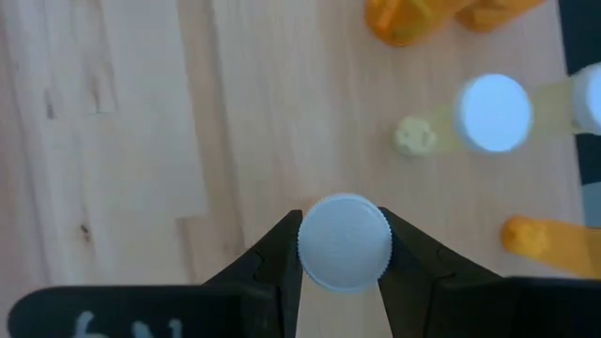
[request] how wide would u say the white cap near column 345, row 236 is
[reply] Something like 1.0 inches.
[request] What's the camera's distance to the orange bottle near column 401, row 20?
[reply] It's 5.6 inches away.
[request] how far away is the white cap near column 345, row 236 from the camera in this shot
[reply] Approximately 3.4 inches.
